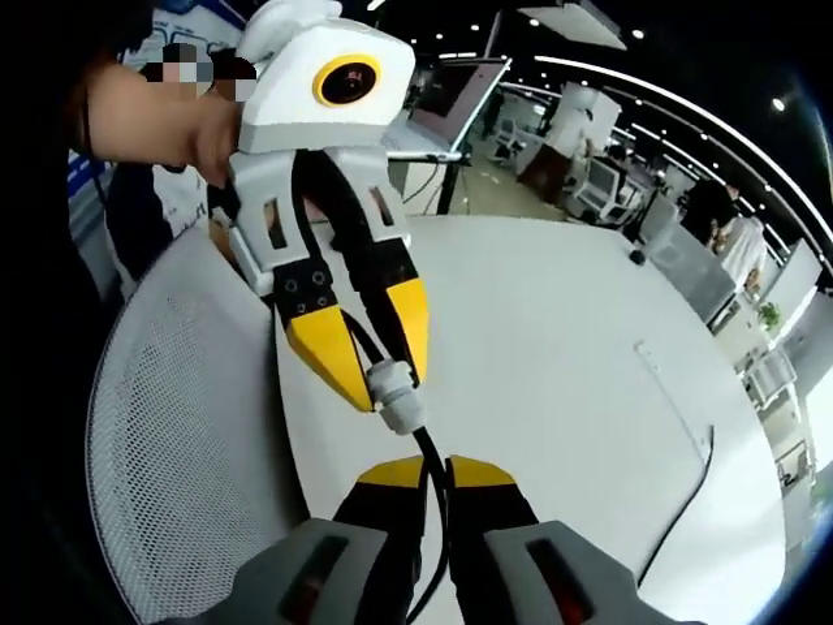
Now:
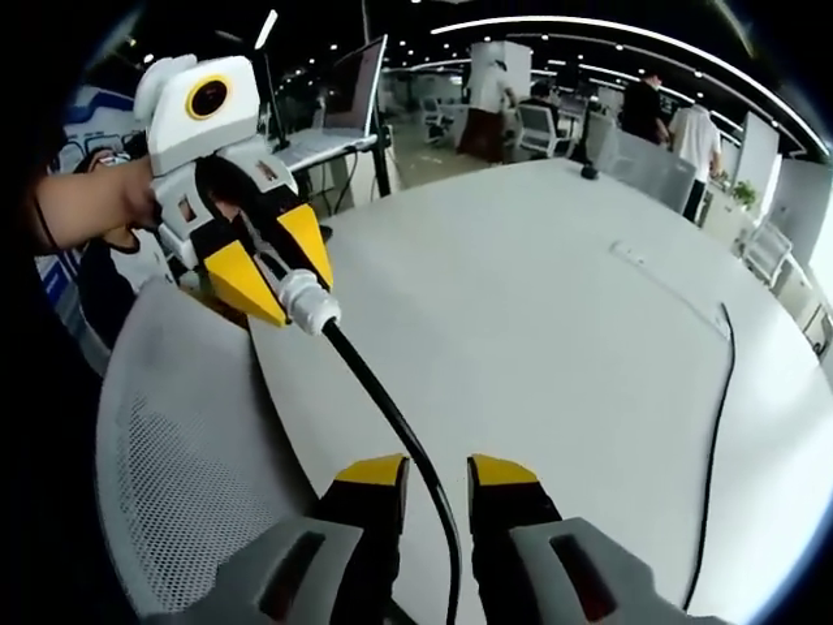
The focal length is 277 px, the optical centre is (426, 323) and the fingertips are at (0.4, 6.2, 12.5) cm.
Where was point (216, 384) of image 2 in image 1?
[229, 367]
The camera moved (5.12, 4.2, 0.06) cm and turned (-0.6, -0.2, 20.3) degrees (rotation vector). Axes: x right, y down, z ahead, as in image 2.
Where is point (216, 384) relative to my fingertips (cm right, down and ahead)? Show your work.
Same point in image 1: (229, 367)
Lens distortion: too large to triangulate
Depth ≈ 22.6 cm
Right of the camera ≈ -22.3 cm
Down from the camera ≈ 6.5 cm
Offset = (right, down, depth) − fingertips = (-22.3, 6.5, 22.6) − (0.4, 6.2, 12.5) = (-22.7, 0.3, 10.1) cm
Between the fingers? no
